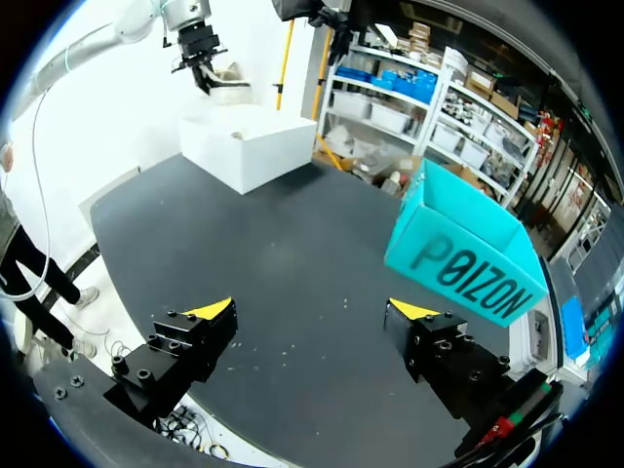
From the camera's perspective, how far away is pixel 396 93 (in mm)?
1610

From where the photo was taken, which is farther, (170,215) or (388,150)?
(388,150)

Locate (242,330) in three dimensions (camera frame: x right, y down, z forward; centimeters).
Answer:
(-10.2, 14.4, 26.3)

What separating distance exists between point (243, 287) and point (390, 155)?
2.010 meters

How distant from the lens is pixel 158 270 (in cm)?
29.5

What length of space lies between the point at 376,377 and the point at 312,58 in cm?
253.1

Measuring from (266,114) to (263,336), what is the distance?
71.3 cm

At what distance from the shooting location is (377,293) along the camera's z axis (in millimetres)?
347

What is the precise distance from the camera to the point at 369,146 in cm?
211.9

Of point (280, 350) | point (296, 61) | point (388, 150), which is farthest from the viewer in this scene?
point (388, 150)

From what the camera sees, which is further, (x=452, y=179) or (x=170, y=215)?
(x=452, y=179)

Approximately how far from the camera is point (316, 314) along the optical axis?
304mm

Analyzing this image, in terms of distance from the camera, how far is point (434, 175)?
492mm

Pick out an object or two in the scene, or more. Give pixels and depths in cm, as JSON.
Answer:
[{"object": "shoebox", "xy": [248, 147], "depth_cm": 41.5}, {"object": "held shoe", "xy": [222, 86], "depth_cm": 31.4}]

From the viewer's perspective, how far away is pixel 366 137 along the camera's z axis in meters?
2.270

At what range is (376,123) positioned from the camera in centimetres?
192.3

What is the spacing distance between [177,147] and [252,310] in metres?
1.503

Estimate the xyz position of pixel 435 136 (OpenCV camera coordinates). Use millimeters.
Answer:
(1236, -959, 1649)
